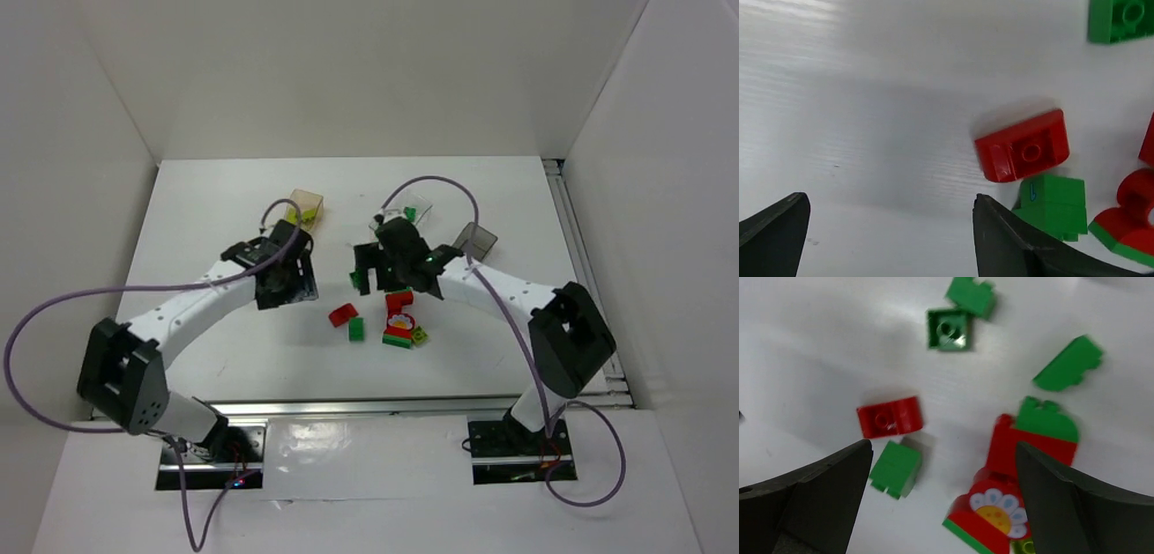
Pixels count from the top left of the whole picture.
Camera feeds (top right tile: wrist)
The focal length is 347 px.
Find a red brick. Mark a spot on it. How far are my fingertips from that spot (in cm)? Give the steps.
Where the fingertips would meet: at (883, 202), depth ≈ 14.9 cm
Red brick: at (1023, 146), depth ≈ 23.1 cm
Forward = object depth - fingertip depth = 23.1 - 14.9 = 8.2 cm
Right of the fingertips ≈ 9.0 cm
Down from the fingertips ≈ -2.8 cm
Straight-line distance = √(forward² + right² + down²) = √(8.2² + 9.0² + (-2.8)²) = 12.5 cm
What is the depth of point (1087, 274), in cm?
6.0
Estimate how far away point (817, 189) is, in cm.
25.2
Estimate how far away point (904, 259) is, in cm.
28.5
